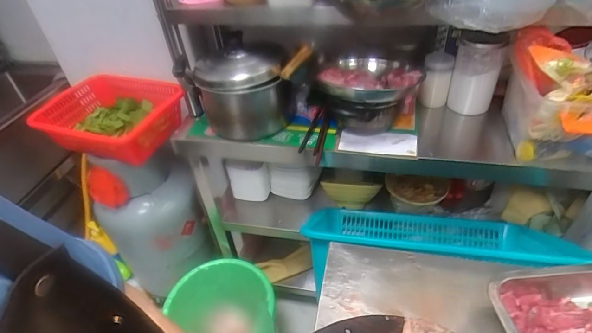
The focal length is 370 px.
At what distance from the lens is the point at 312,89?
88.4 cm

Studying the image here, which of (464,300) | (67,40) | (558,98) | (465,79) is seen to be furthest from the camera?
(67,40)

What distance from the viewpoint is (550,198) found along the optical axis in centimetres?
84.0

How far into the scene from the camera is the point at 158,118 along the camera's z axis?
1019mm

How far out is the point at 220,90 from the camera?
2.657 feet

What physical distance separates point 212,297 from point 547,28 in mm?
1104

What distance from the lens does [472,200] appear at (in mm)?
1076

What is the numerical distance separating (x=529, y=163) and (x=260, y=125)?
1.874ft

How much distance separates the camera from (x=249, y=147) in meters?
0.92

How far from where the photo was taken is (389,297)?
53.9 centimetres

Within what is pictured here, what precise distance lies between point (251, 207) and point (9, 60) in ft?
3.42

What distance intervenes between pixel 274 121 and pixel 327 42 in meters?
0.26

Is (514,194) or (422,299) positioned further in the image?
(514,194)

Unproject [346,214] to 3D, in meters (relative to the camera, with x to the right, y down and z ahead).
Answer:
(0.145, 0.140, 1.058)

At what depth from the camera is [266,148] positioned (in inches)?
35.27

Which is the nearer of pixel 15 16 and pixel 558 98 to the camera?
pixel 558 98

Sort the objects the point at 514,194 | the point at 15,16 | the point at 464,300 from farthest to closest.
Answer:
the point at 15,16
the point at 514,194
the point at 464,300

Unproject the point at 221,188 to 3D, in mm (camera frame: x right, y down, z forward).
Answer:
(-246, 74, 1204)

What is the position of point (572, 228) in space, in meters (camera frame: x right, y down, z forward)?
(0.592, 0.133, 0.785)

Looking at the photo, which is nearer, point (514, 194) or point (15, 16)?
point (514, 194)

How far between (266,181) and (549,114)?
77.4 centimetres

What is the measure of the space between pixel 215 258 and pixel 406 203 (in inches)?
25.72

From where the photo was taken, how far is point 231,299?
1165mm
